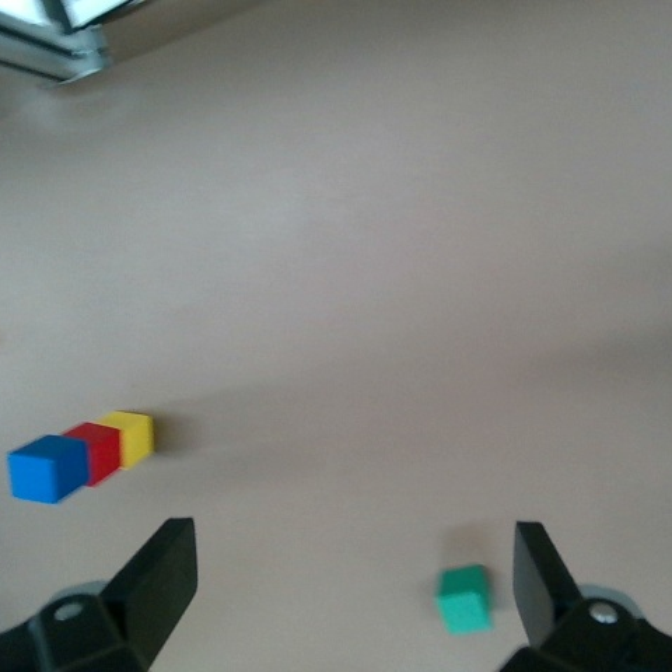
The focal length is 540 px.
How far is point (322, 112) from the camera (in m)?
0.535
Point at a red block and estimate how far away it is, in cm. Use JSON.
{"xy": [102, 440], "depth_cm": 57.6}
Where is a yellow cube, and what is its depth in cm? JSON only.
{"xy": [136, 427], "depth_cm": 62.8}
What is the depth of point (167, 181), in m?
0.581
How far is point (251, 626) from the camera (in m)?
0.706
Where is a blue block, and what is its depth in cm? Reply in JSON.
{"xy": [46, 469], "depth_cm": 51.3}
